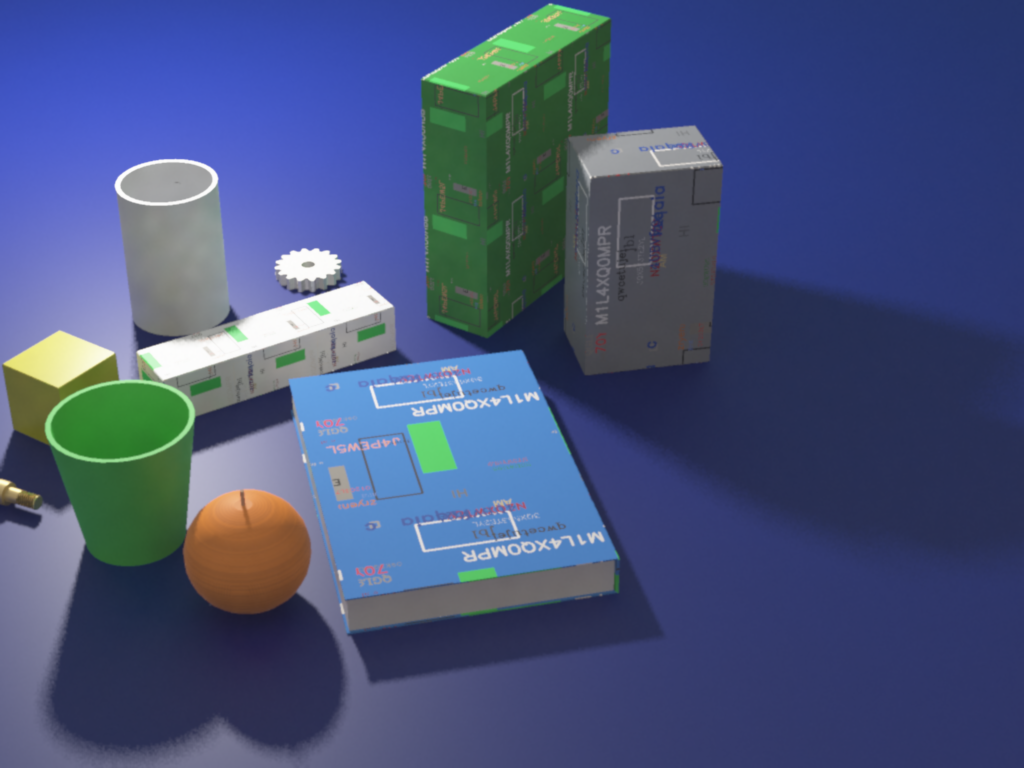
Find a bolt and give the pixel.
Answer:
(18,496)

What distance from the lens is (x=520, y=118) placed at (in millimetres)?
1303

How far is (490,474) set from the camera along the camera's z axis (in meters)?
1.169

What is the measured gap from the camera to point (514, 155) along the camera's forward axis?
4.304 feet

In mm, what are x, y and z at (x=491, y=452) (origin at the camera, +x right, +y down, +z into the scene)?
(-13, 45, 1190)

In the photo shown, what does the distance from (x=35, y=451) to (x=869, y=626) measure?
1.852ft

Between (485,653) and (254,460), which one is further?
(254,460)

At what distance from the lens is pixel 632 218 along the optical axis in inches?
49.40

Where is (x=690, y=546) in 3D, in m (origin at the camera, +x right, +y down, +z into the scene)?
(0.112, 0.102, 1.151)

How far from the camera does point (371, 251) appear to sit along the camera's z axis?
1473 millimetres

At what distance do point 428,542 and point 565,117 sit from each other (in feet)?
1.302

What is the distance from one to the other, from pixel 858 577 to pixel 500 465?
0.237m

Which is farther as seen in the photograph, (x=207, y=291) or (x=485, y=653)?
(x=207, y=291)

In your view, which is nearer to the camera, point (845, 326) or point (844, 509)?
point (844, 509)

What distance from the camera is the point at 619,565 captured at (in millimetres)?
1101

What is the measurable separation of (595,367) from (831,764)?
1.337ft

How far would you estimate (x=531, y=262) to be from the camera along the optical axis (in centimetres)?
138.3

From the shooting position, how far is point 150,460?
3.551ft
